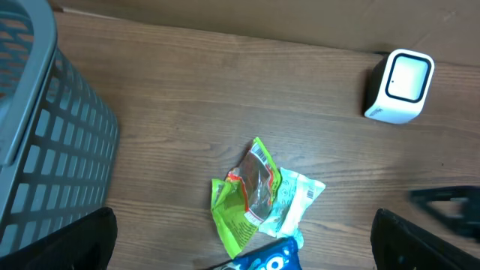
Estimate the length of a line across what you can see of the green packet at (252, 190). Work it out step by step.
True size ≈ 14.6 cm
Edges: (216, 225), (276, 167)
Apparent size = √((276 - 216)² + (225 - 167)²) = 83 px
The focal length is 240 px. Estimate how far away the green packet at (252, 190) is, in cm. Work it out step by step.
Distance = focal length · true size / apparent size = 240 · 14.6 / 83 = 42.2 cm
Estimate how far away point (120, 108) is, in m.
0.493
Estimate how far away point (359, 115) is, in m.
0.516
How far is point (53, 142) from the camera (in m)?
0.263
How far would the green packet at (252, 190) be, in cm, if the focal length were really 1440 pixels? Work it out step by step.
Distance = focal length · true size / apparent size = 1440 · 14.6 / 83 = 253.3 cm
